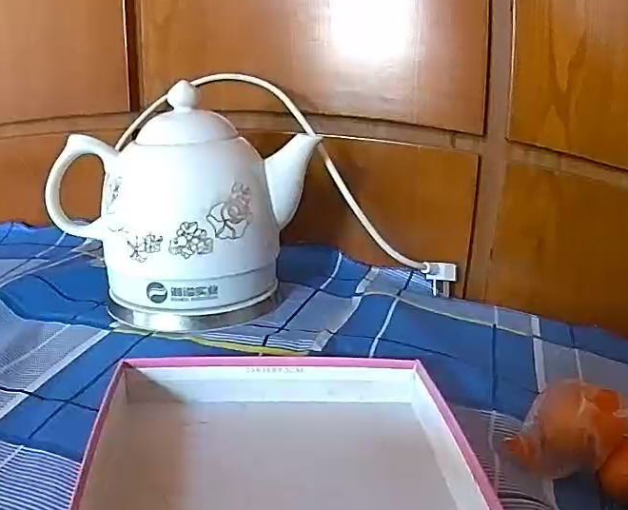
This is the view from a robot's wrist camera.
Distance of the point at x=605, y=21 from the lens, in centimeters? 49.2cm
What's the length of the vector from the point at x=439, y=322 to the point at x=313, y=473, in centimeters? 24.7cm
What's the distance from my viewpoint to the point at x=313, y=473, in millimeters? 288mm
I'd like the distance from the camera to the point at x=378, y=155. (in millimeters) 594mm
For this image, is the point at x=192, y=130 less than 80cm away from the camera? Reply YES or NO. YES
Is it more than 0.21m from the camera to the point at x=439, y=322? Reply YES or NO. YES
